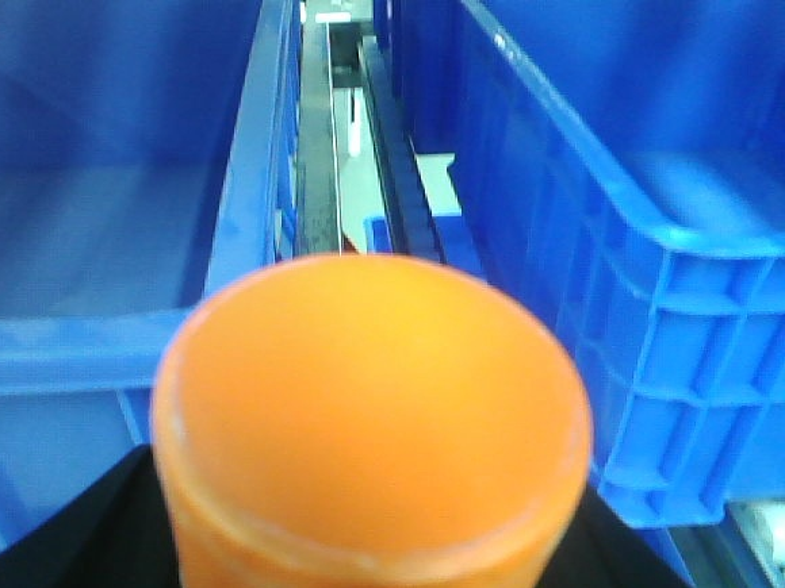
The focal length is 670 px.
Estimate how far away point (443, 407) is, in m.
0.074
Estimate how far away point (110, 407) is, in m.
0.208
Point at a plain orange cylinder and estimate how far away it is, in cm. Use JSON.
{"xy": [374, 407], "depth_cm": 7.4}
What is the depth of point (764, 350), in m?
0.262
